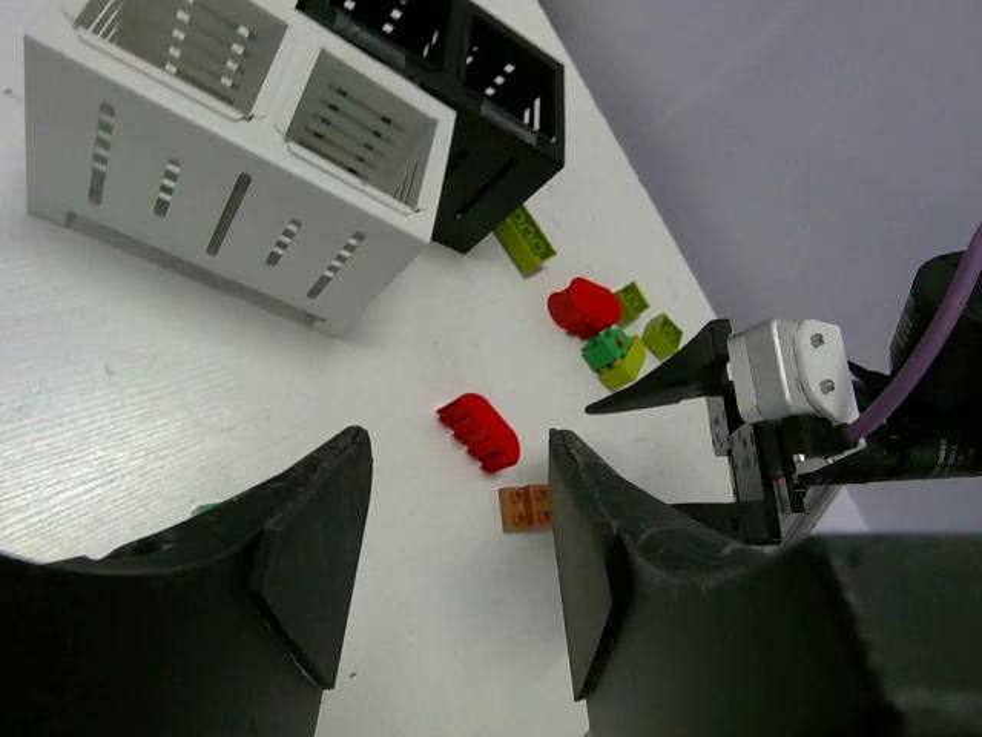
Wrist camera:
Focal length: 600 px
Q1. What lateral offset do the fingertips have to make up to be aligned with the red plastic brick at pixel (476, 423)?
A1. right: 0.2 cm

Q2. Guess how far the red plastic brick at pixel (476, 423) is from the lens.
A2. 42.4 cm

